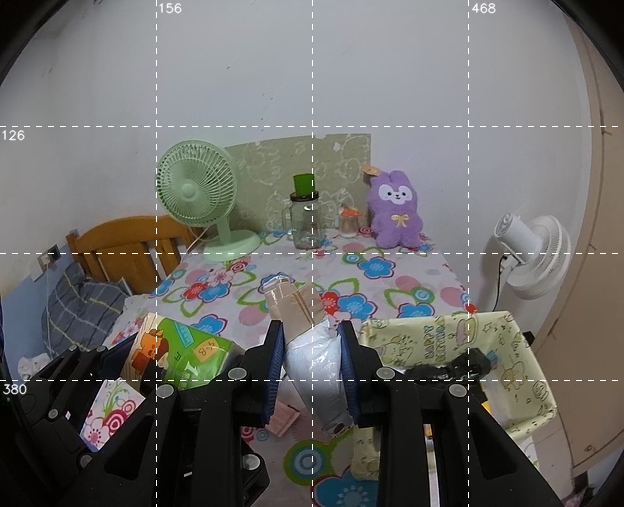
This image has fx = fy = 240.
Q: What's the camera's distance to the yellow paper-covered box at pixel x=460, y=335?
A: About 23.5 centimetres
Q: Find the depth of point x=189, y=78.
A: About 49.8 centimetres
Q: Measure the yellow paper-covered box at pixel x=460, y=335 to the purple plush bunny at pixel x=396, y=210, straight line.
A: About 39.3 centimetres
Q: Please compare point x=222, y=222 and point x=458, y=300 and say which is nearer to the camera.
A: Point x=458, y=300
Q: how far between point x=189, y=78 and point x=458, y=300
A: About 92.1 centimetres
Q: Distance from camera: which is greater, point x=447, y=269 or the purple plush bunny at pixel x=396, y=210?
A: The purple plush bunny at pixel x=396, y=210
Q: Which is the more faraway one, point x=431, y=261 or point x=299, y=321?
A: Point x=431, y=261
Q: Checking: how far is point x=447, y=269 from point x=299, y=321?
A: About 47.5 centimetres
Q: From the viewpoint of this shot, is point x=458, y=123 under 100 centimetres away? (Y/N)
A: Y
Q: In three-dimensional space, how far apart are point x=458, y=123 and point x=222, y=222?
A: About 74.6 centimetres
